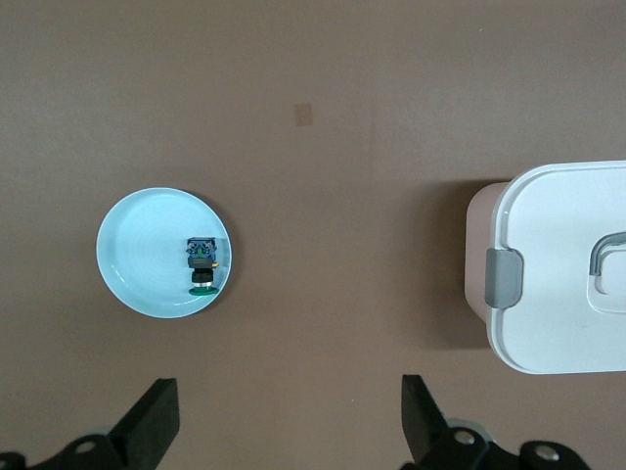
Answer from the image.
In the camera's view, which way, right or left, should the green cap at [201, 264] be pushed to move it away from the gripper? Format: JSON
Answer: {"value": "left"}
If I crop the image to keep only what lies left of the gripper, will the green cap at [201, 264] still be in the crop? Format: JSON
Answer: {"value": "yes"}
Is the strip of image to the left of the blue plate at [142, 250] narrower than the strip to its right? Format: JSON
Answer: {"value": "yes"}
